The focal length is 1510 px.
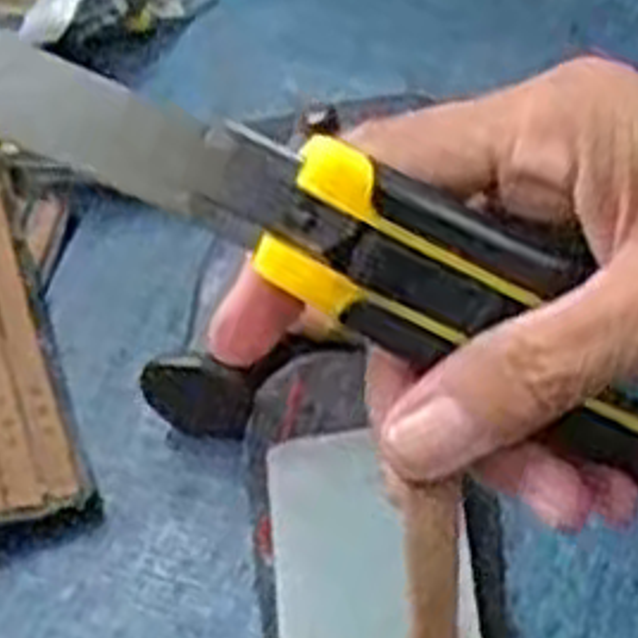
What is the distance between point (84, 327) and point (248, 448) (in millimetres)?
70

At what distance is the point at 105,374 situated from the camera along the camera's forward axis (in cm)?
45.2

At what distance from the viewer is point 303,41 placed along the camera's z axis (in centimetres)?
53.1

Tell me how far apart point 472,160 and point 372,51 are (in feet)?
0.808

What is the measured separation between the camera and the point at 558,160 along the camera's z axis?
28.3 centimetres

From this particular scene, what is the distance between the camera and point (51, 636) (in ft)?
1.321

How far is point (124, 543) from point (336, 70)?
18.8 centimetres

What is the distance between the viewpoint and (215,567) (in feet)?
1.337

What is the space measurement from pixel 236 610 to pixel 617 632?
0.100 metres

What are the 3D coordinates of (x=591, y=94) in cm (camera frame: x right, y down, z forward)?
(5.1, -4.2, 28.3)

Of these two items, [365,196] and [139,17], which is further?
[139,17]

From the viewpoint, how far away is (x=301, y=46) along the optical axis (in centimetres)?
53.0

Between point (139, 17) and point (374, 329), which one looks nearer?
point (374, 329)

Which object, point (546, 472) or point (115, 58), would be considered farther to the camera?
point (115, 58)

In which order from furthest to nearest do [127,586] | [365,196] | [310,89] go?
1. [310,89]
2. [127,586]
3. [365,196]

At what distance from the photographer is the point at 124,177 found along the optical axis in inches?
19.45

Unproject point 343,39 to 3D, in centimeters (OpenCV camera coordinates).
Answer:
(0.9, -9.5, 52.7)

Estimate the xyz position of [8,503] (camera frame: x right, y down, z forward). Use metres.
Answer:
(-0.086, 0.051, 0.421)

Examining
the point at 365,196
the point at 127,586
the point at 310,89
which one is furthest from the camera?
the point at 310,89

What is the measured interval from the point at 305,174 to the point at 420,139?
1.14 inches

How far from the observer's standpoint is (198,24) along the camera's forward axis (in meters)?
0.536

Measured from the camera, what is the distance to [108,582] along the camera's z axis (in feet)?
1.350

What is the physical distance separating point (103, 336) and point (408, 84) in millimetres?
133
